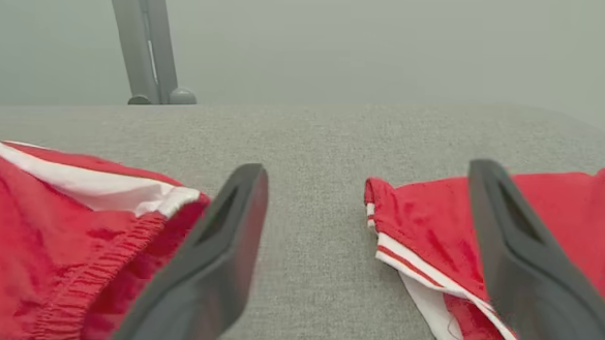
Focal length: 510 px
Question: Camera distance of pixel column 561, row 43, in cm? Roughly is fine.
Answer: 78 cm from the camera.

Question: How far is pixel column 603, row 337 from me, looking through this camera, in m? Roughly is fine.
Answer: The camera is 0.07 m from pixel column 603, row 337.

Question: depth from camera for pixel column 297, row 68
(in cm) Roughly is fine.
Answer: Depth: 81 cm.

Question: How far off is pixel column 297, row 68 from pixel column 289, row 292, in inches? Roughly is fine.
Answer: ~23 in

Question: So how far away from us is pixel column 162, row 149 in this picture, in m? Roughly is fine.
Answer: It's about 0.42 m away.

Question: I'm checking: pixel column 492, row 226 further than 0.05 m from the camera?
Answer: yes

